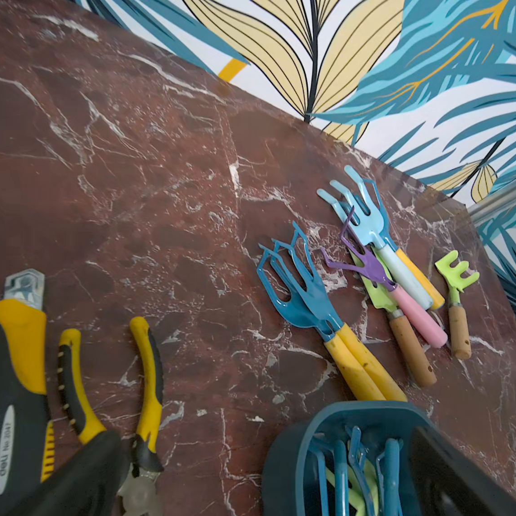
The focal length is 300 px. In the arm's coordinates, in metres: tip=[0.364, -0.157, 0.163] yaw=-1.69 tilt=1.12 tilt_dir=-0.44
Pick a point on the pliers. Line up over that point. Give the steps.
Pliers: at (141, 461)
Going straight down, the gripper lands at: (149, 456)
Error right in the image ≈ -0.004 m
Error up in the image ≈ -0.002 m
Image right, in the arm's axes = (cos(yaw), sin(yaw)) = (cos(-1.69), sin(-1.69)) = (-0.119, -0.993)
Image up, in the arm's axes = (-sin(yaw), cos(yaw)) = (0.993, -0.119)
Move = error right × image right + error up × image up = -0.004 × (-0.119, -0.993) + (-0.002) × (0.993, -0.119) = (-0.002, 0.004) m
New position = tip + move = (0.364, -0.157) + (-0.002, 0.004) = (0.362, -0.153) m
Length of the move = √((-0.002)² + 0.004²) = 0.004 m
Lined up before moving (within 0.02 m)? 0.004 < 0.02, so yes
